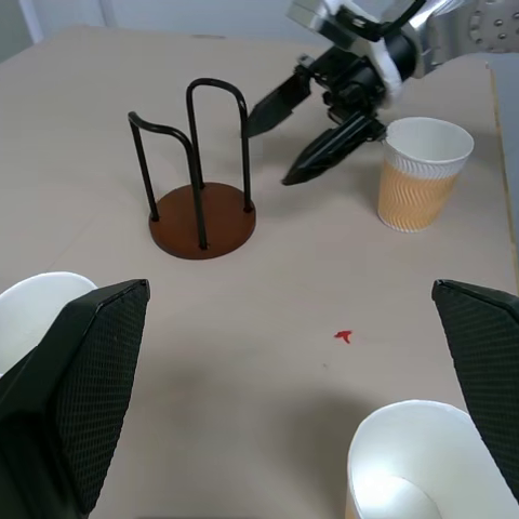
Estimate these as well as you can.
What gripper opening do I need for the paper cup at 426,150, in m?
Roughly 0.058 metres

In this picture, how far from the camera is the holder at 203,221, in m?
Roughly 0.369 metres

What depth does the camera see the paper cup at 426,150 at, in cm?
Roughly 38.8 centimetres

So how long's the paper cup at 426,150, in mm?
Roughly 103 millimetres

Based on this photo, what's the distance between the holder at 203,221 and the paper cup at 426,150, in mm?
Roughly 212 millimetres

